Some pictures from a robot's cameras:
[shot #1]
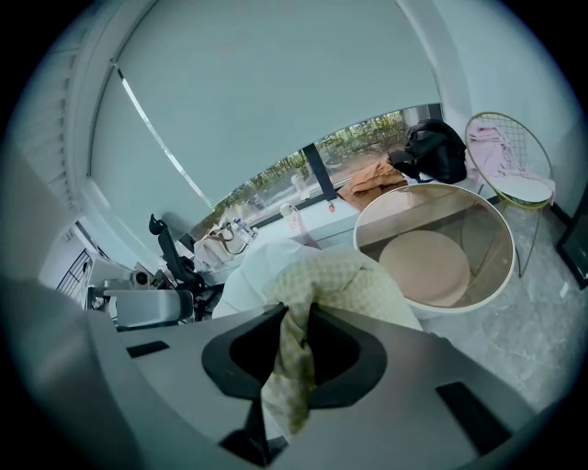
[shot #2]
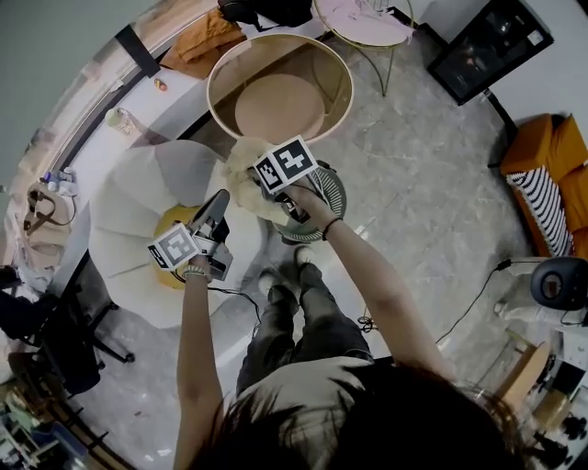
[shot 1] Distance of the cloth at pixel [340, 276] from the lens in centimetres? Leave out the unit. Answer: 10.5
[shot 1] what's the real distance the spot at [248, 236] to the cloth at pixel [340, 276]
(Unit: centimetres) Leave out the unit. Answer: 105.0
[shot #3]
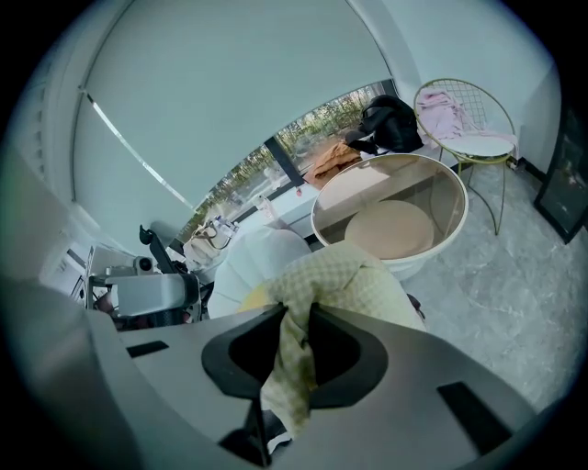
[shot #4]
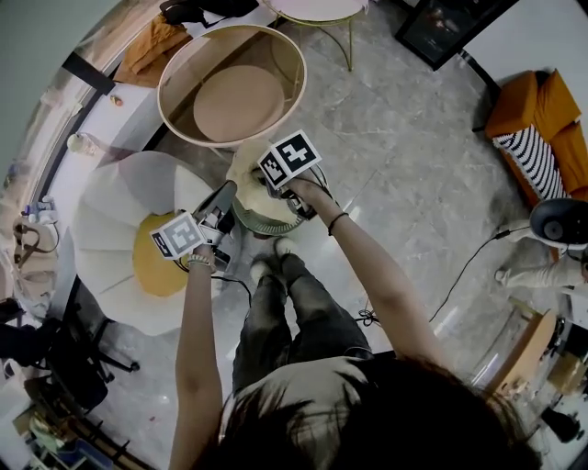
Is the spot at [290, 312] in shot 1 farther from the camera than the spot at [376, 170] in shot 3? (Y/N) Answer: N
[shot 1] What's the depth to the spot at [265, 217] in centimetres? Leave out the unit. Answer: 120.2
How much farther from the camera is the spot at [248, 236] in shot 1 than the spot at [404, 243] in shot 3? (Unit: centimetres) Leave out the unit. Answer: 52.3
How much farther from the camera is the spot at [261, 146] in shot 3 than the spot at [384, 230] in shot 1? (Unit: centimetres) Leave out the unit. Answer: 21.3
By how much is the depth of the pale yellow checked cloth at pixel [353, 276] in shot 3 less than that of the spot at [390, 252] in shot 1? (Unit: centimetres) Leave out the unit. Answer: 55.3
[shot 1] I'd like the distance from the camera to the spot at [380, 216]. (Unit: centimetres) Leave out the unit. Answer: 66.3
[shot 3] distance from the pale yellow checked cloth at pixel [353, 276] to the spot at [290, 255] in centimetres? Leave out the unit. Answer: 55.6
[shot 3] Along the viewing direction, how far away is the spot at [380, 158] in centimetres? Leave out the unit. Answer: 63.1
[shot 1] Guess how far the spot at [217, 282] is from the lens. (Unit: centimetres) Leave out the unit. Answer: 145.7
